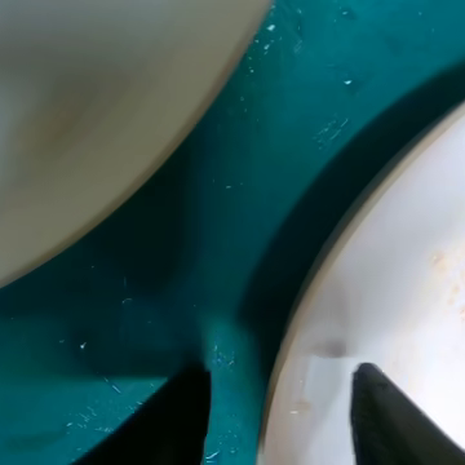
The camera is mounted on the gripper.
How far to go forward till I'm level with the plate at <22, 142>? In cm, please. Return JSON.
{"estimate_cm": 0.6}
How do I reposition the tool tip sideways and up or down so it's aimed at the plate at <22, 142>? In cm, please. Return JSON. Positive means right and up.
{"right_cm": -4.8, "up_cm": 5.3}
